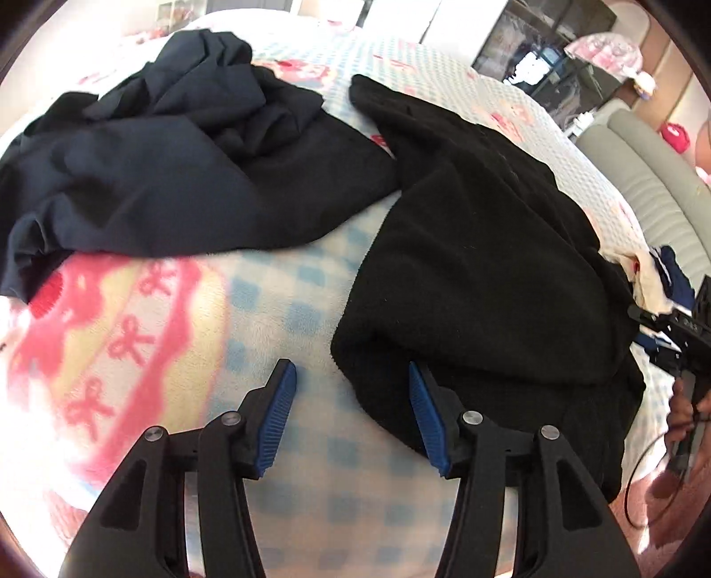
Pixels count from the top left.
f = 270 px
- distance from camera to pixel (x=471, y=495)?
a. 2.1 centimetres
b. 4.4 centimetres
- b
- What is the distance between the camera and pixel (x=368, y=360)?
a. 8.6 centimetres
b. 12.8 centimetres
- b
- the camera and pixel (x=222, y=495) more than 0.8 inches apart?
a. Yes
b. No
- a
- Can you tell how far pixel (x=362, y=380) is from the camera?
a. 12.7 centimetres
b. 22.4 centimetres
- a
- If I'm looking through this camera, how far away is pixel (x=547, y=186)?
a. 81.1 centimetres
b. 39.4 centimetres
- b
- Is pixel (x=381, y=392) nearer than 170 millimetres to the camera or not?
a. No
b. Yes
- b
